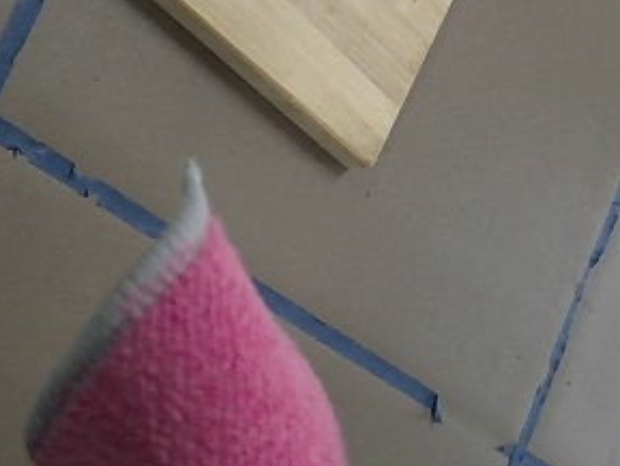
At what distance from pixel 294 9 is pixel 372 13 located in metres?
0.05

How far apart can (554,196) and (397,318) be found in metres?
0.14

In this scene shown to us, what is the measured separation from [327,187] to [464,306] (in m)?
0.12

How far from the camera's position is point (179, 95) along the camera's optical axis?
1.466 feet

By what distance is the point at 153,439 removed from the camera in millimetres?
115

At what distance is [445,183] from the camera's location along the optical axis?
1.841 feet

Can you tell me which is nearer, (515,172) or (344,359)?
(344,359)

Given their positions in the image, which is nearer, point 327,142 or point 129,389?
point 129,389

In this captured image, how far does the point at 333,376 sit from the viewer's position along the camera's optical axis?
51.8 cm

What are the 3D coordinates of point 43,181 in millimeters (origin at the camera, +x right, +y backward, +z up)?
(-110, -407, 21)

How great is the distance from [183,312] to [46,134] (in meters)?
0.30

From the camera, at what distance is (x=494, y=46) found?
1.898 ft

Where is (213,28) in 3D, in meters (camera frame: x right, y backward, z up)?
(-0.042, -0.440, 0.088)

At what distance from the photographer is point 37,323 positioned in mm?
408

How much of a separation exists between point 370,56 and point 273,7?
0.204ft

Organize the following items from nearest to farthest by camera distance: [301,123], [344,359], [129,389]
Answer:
[129,389] < [301,123] < [344,359]

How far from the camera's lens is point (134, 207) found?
1.426ft

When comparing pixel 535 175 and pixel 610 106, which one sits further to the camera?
pixel 610 106

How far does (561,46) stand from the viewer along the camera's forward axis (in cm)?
61.7

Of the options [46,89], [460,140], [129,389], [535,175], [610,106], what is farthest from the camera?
[610,106]

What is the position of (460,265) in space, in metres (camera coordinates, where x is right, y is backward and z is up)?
(0.085, -0.574, -0.019)

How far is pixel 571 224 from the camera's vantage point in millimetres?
637

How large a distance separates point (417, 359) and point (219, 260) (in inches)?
17.42
